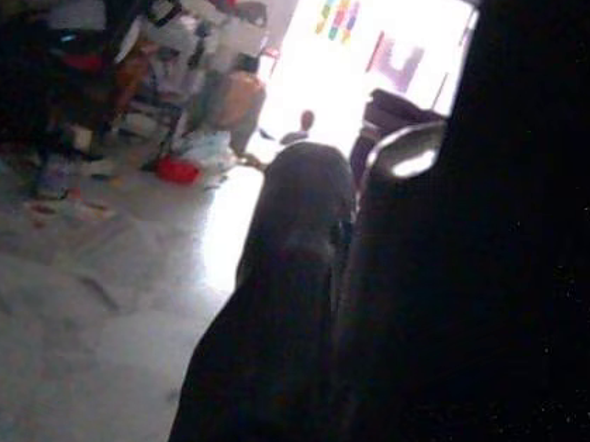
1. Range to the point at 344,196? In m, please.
0.092 m
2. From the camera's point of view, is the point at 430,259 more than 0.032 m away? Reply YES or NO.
YES
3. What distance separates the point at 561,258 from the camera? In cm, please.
5.5 cm
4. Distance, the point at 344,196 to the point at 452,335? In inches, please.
1.5 in
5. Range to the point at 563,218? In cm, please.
5.4 cm
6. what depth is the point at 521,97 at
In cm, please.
5.2 cm
